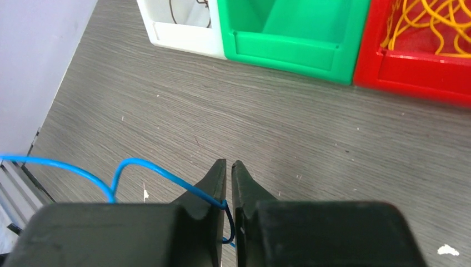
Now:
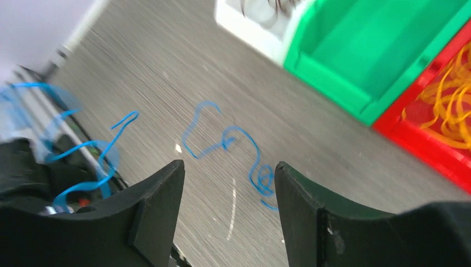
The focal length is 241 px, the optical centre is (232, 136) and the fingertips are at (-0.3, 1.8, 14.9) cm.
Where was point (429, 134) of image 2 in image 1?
[441, 58]
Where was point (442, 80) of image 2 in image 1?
out of view
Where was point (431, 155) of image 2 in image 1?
[455, 84]
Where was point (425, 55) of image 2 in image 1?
out of view
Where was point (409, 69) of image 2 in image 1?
out of view
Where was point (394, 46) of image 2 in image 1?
out of view
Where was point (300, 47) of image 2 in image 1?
[232, 26]
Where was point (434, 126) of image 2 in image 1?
[445, 49]
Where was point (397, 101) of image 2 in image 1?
[366, 28]
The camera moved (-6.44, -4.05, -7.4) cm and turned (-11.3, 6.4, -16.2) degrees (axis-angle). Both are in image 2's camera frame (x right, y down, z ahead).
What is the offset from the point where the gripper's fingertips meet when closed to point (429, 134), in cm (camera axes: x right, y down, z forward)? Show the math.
Same point in image 1: (441, 58)
Lens distortion: small
Corrected for the turn = (441, 58) rotated by (11.3, -6.4, 16.2) degrees = (427, 70)
Parallax in y = 70 - 134 = -64 px
Pixels from centre = 70 - 136 = -66 px
Depth = (focal length × move down - pixels from centre × move ahead) / parallax = (241 × (-4.05) - (-66) × (-7.4)) / (-64) = (-976.05 - 488.4) / (-64) = -1464.45 / (-64) = 22.9 cm
Right of the camera ≈ 19.0 cm
Down from the camera ≈ -0.2 cm
Offset = (right, down, depth) - fingertips = (19.0, -0.2, 22.9) - (-0.3, 1.8, 14.9) = (19.3, -2.0, 8.0) cm
Between the fingers? no
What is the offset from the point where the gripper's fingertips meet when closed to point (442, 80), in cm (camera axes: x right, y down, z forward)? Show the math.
Same point in image 1: out of view, so can't triangulate
Depth ≈ 23.3 cm
Right of the camera ≈ 20.6 cm
Down from the camera ≈ -5.4 cm
Offset = (right, down, depth) - fingertips = (20.6, -5.4, 23.3) - (-0.3, 1.8, 14.9) = (20.9, -7.2, 8.4) cm
Between the fingers? no
